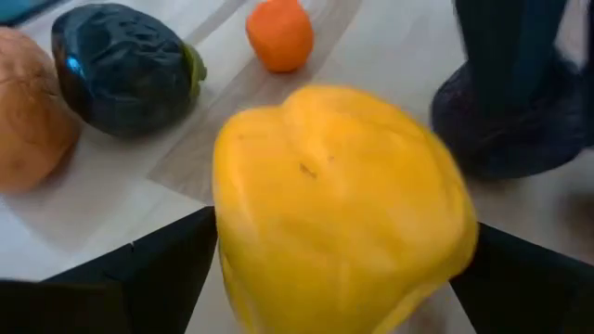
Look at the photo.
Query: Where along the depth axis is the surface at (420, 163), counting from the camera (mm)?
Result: 69 mm
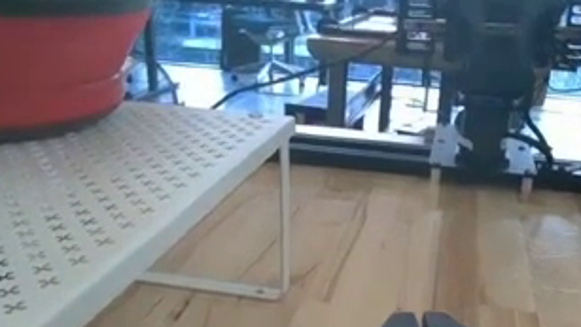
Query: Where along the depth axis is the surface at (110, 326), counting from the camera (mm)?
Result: 420 mm
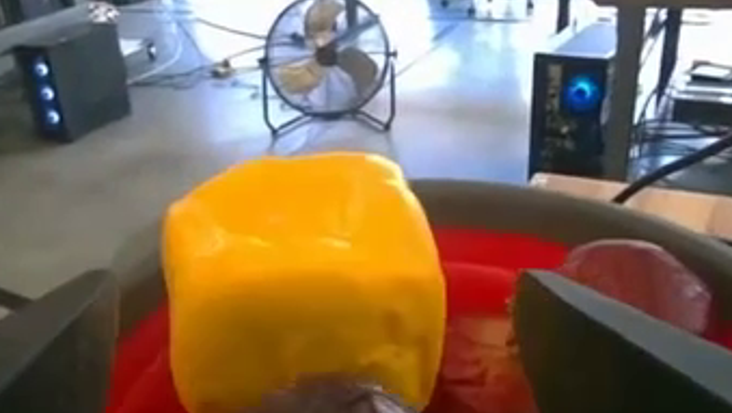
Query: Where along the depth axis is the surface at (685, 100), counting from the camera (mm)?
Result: 2501 mm
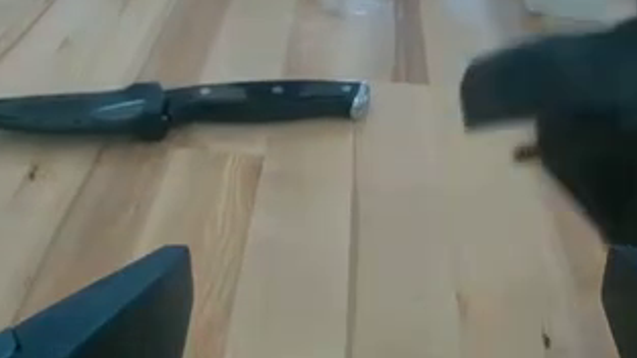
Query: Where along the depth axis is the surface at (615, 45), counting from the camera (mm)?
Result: 156 mm
